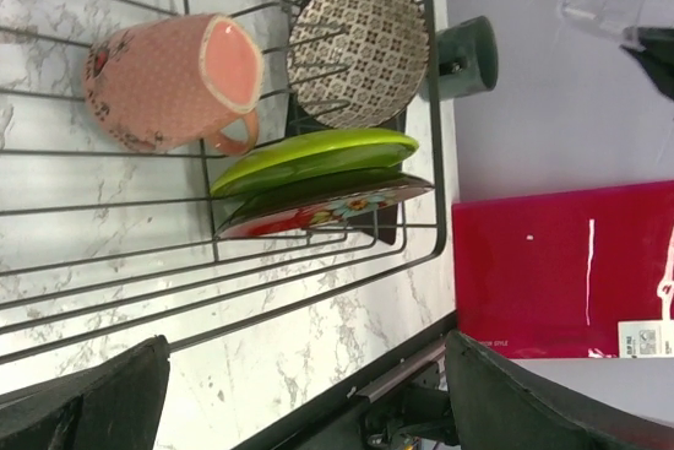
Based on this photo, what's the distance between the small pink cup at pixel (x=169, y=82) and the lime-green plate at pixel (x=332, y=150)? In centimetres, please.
9.5 cm
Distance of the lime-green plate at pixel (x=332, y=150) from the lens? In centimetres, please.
27.7 cm
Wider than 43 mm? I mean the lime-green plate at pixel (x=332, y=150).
No
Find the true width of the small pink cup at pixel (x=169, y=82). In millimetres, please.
69 mm
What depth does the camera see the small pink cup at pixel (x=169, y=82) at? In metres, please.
0.230 m
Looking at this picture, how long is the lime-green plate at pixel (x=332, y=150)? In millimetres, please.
120 mm
